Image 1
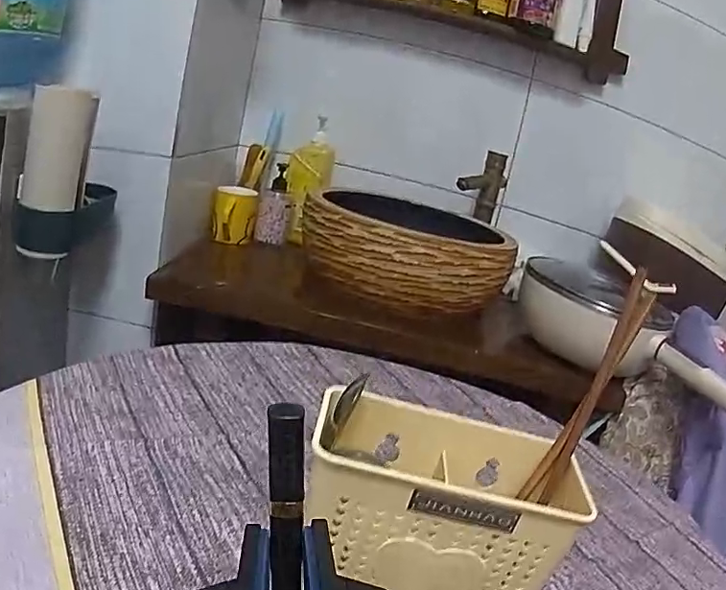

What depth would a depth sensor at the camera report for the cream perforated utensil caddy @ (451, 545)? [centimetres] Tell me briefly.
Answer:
Roughly 26.1 cm.
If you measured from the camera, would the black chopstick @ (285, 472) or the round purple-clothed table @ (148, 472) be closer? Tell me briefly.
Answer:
The black chopstick, it seems.
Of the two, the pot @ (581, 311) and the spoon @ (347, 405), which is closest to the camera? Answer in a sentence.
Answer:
The spoon is the nearer one.
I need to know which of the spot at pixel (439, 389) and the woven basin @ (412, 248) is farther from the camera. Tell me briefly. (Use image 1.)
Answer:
The woven basin @ (412, 248), by depth.
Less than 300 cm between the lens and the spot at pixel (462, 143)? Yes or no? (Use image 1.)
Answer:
Yes.
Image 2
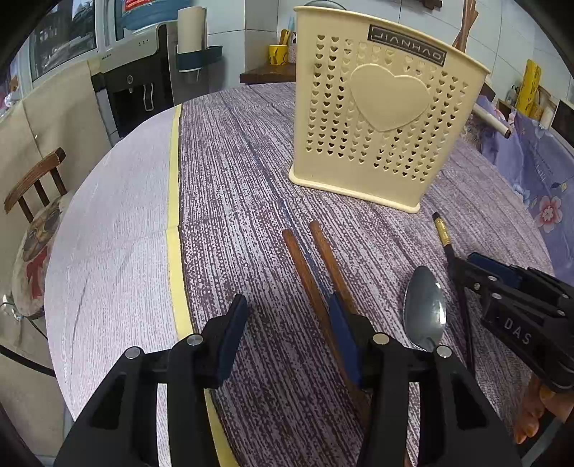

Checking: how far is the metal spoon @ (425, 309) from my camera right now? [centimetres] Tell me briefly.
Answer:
11.2 cm from the camera.
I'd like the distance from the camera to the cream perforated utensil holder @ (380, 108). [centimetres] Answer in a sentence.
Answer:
It's roughly 12.3 cm from the lens.
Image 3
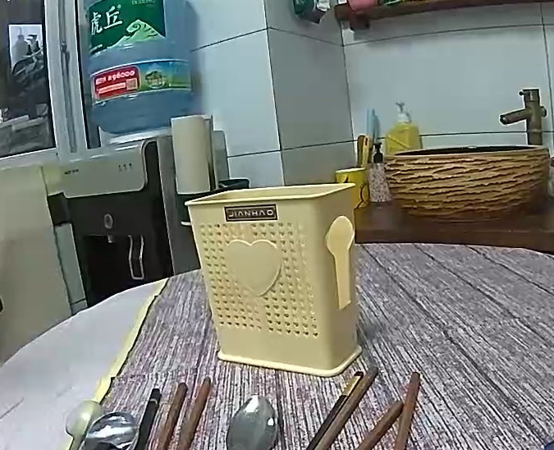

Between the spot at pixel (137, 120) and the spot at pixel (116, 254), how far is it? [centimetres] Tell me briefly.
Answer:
Around 32.7 cm.
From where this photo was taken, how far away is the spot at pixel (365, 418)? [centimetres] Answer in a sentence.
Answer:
It's about 33.8 cm away.
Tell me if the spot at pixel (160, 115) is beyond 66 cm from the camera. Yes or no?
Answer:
Yes.
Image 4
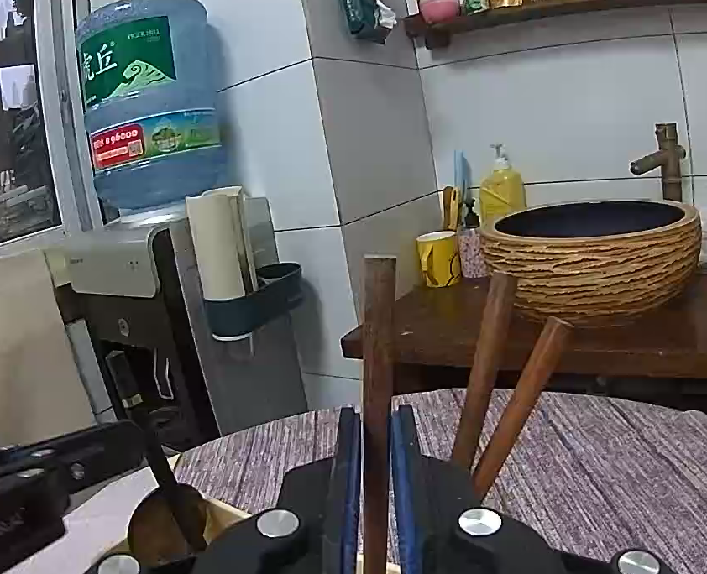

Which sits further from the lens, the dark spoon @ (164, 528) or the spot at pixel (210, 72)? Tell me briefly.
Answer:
the spot at pixel (210, 72)
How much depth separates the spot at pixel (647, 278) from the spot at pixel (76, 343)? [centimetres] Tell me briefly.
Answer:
by 32.2 cm
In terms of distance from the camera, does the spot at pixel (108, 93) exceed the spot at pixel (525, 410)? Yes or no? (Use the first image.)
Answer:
Yes.
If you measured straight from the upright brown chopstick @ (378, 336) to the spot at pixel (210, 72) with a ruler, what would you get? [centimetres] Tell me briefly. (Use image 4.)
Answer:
Just about 91.0 cm.
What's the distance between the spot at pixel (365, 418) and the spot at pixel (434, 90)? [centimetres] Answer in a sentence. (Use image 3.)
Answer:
I get 120.0 cm.
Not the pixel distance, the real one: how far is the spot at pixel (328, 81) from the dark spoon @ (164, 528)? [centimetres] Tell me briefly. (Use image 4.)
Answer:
Estimated: 80.6 cm.
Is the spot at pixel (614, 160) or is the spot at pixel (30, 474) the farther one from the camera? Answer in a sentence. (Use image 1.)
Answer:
The spot at pixel (614, 160) is the farther one.
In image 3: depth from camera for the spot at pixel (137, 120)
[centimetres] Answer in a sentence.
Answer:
That's 114.5 cm.
